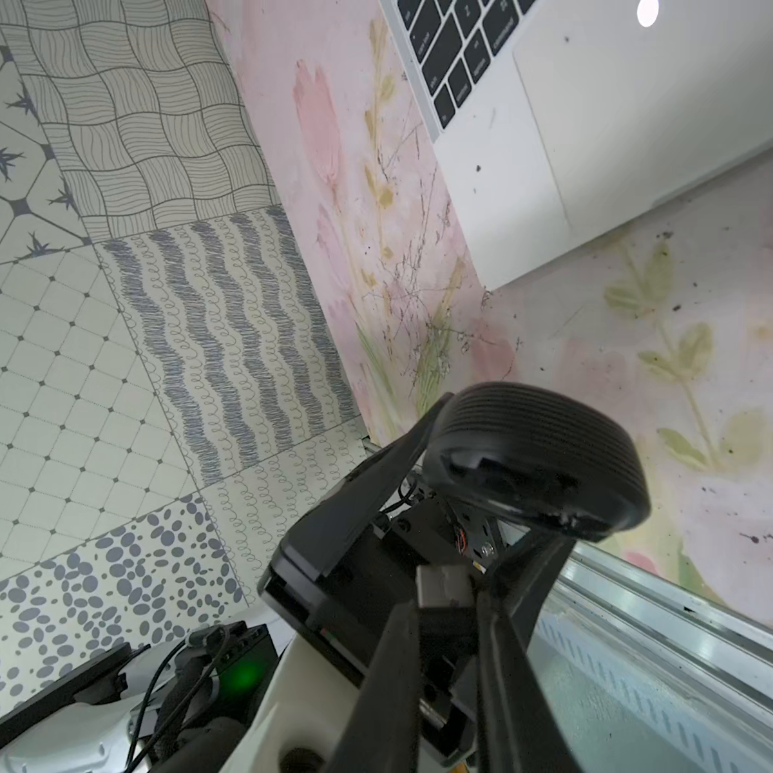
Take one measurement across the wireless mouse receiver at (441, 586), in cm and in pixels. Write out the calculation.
Actual size ≈ 1.2 cm
Edges: (417, 587), (473, 585)
Size in the image = √((473 - 417)² + (587 - 585)²) = 56 px
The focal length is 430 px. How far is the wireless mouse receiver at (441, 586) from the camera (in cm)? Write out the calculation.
Distance = focal length · actual size / size in the image = 430 · 1.2 / 56 = 9.2 cm
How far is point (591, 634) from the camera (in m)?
0.331
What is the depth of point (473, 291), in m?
0.310
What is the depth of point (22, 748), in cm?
30.5
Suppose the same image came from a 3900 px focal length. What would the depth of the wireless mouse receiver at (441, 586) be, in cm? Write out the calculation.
Distance = focal length · actual size / size in the image = 3900 · 1.2 / 56 = 83.6 cm
